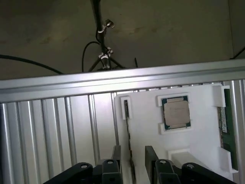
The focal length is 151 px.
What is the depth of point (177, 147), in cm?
25.8
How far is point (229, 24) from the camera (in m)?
1.204
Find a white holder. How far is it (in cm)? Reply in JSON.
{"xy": [199, 142], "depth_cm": 26.2}
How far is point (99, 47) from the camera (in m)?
1.103
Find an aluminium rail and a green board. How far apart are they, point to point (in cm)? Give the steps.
Aluminium rail: at (115, 80), depth ≈ 26.3 cm
Green board: at (223, 124), depth ≈ 25.4 cm
Difference across the image ≈ 20.0 cm
Depth difference = 26.3 − 25.4 = 0.9 cm
Total distance = √(difference across the image² + depth difference²) = √(20.0² + 0.9²) = 20.0 cm
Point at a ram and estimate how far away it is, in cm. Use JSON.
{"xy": [130, 144], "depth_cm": 25.0}
